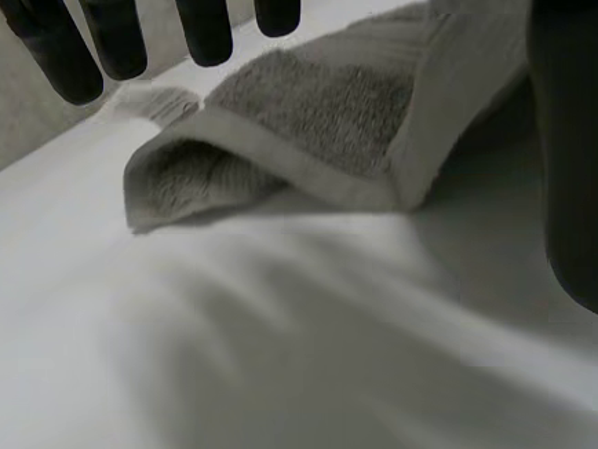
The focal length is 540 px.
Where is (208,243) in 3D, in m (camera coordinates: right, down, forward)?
(-0.056, 0.012, 0.335)

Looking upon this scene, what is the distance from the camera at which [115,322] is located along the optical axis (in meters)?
0.308

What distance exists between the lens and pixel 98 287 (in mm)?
347

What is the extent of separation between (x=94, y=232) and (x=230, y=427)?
248mm

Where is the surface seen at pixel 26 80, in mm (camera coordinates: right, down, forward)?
(-323, -171, 628)

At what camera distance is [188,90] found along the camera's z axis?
620mm

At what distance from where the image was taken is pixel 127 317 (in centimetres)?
30.8

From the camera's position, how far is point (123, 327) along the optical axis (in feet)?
0.991

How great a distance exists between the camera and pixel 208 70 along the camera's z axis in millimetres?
654

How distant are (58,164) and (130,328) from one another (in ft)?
1.111

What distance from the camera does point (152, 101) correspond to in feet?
2.040

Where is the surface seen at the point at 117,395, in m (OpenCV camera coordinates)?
(-0.087, 0.083, 0.259)

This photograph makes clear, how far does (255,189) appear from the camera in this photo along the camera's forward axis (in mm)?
346

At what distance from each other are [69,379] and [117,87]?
1.615 ft

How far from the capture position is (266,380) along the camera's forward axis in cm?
23.0
